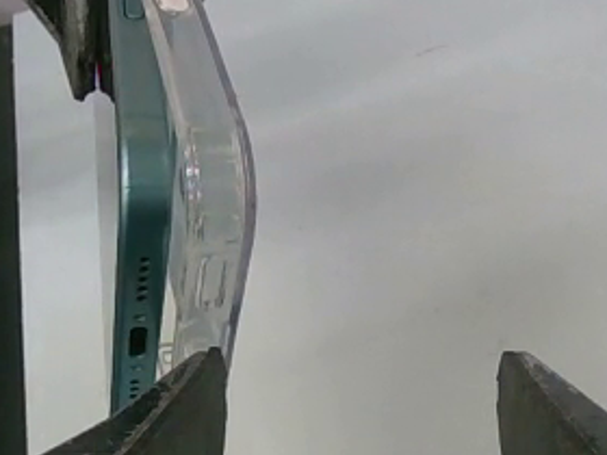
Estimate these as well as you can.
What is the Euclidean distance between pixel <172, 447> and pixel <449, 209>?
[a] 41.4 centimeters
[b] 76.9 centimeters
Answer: [a] 41.4 centimeters
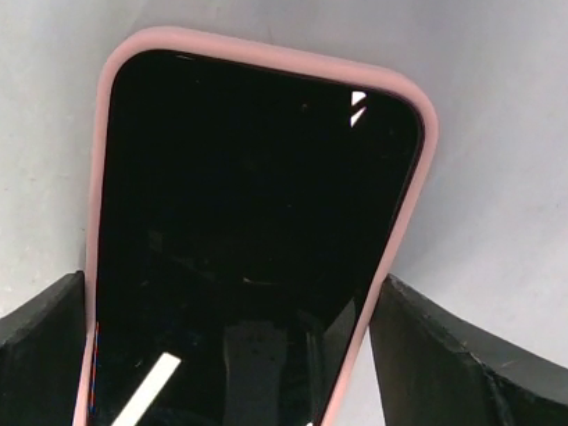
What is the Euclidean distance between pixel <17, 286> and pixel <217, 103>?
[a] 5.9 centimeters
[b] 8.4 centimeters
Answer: [b] 8.4 centimeters
